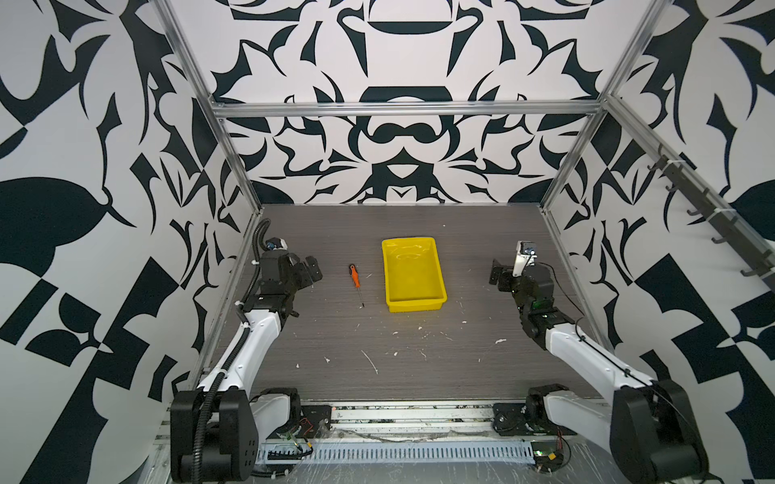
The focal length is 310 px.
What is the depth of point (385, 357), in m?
0.859
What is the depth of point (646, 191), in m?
0.799
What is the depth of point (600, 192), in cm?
96.8
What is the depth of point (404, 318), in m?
0.932
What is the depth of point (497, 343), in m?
0.877
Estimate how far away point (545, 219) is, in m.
1.233
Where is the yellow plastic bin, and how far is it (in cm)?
(414, 277), 102.5 cm
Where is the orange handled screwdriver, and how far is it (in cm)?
(356, 279), 100.3 cm
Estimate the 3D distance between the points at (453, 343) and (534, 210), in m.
0.685
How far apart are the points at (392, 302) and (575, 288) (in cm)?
63.7
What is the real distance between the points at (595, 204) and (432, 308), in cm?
63.5
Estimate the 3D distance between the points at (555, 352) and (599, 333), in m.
0.489
